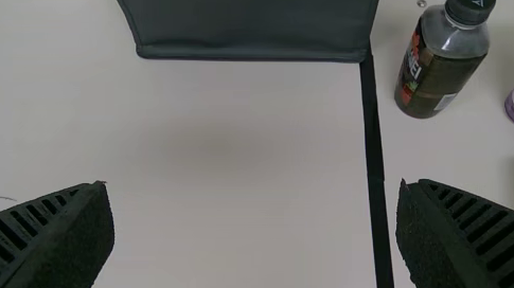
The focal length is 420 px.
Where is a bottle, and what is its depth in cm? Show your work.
Pixel: (447, 49)
Endpoints: (412, 35), (480, 62)
Apparent size = √((480 - 412)² + (62 - 35)²) = 73 px
True size ≈ 7.2 cm
Distance = focal length · true size / apparent size = 420 · 7.2 / 73 = 41.4 cm
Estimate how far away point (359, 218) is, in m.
0.456
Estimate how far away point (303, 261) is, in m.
0.436
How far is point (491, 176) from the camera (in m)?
0.481
